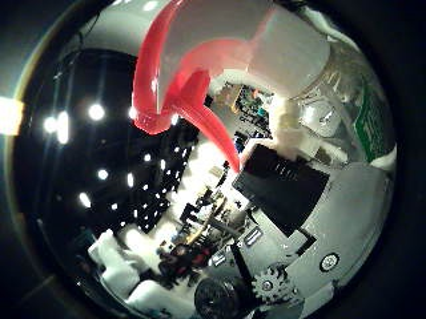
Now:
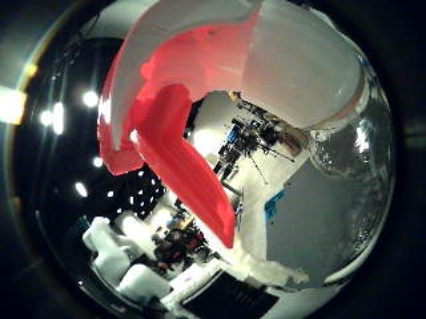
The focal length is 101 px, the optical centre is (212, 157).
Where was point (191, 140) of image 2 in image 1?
[195, 153]
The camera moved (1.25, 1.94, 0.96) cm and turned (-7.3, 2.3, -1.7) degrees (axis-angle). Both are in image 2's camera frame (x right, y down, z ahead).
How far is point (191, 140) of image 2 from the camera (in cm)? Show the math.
Match in image 1: (195, 153)
Lens distortion: small
With the camera's turn undone = (195, 153) rotated by (7.3, -2.3, 1.7) degrees = (191, 139)
Parallax in y = 139 - 140 = -1 px, too small to triangulate
Depth ~ 606.8 cm
